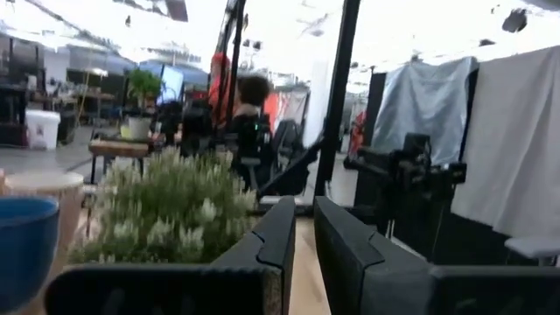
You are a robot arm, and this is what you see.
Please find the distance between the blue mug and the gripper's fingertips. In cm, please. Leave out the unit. 32.6
